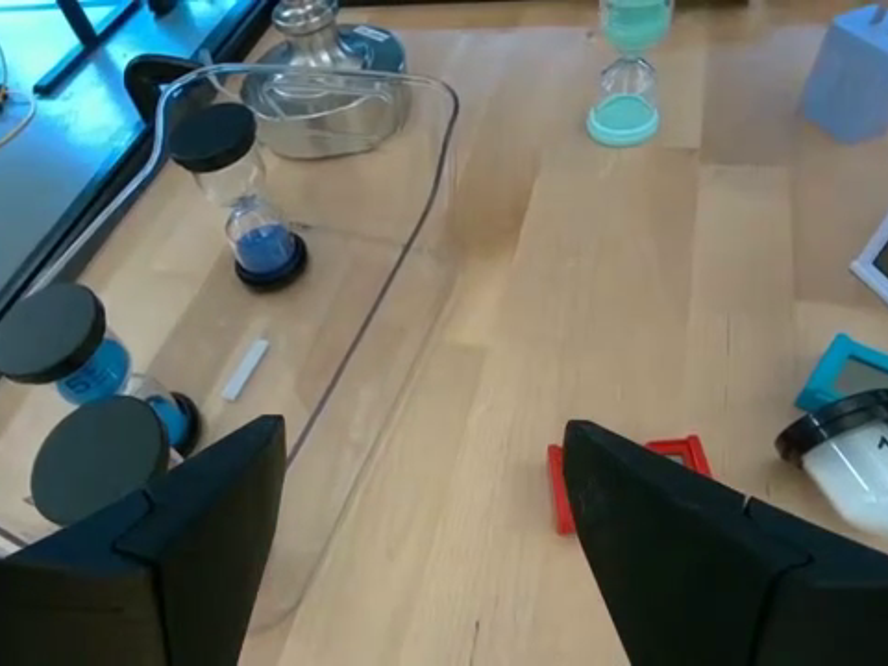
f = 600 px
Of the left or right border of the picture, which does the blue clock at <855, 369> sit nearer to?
right
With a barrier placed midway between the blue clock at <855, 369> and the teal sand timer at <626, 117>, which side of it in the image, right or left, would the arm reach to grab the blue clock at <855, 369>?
right
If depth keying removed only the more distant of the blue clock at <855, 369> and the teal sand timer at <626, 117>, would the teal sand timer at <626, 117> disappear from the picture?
yes
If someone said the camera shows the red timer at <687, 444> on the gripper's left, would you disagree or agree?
disagree
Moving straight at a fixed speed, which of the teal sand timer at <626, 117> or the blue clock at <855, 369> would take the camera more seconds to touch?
the teal sand timer
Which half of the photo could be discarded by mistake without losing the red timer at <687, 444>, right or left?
left
